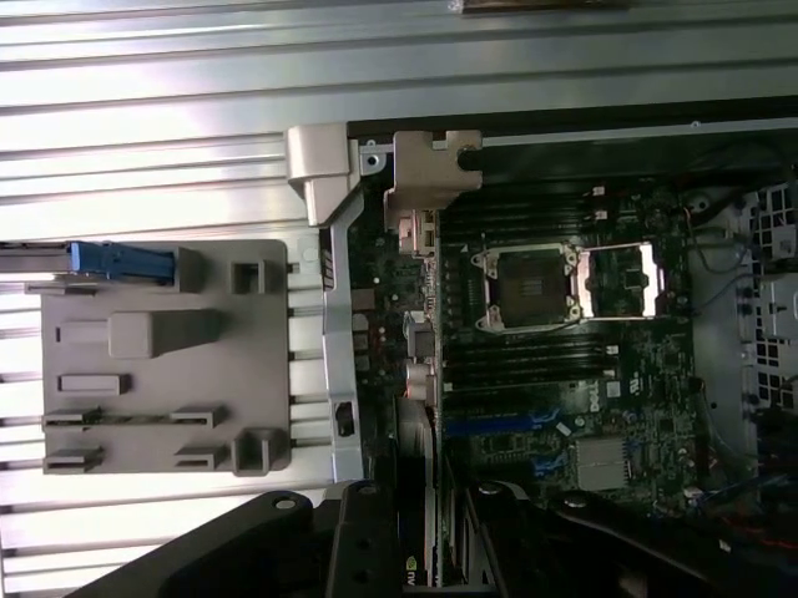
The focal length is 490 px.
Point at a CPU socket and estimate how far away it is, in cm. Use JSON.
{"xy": [541, 287], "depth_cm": 42.8}
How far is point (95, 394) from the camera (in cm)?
42.6
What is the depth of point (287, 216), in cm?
44.4
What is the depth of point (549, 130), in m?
0.279
